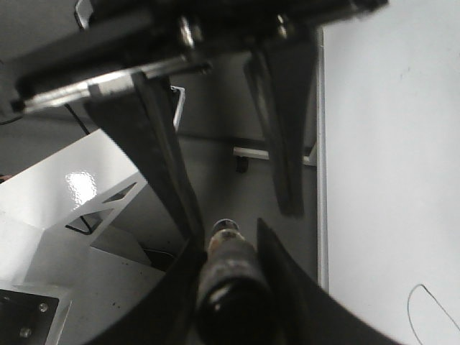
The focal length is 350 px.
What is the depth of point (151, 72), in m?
0.138
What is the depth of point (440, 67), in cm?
44.7
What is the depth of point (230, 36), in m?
0.132
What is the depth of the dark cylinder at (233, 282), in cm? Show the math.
Actual size ≈ 1.6 cm
Endpoints: (198, 282), (267, 282)
Size in the image = 267 − 198 = 69 px
Depth = focal length × actual size ÷ size in the image = 350 × 1.6 ÷ 69 = 8.1 cm
